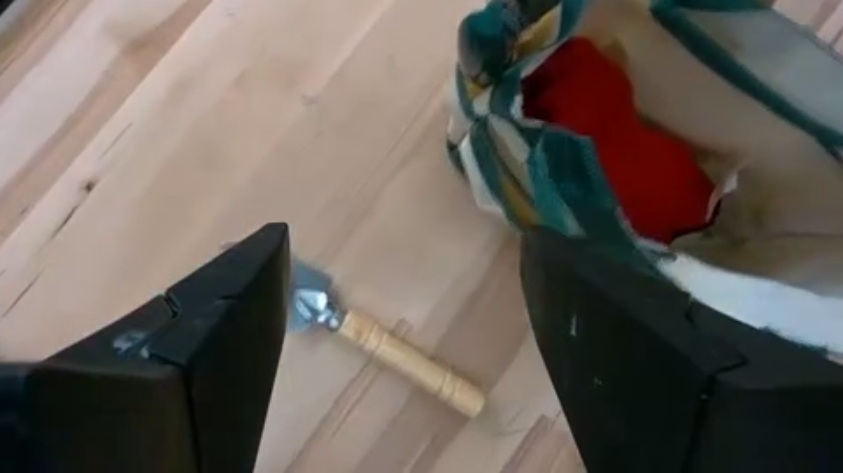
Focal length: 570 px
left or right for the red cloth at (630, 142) Right.
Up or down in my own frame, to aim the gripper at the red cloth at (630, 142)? Down.
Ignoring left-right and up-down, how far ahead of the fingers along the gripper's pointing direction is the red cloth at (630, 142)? Roughly 7.7 in.
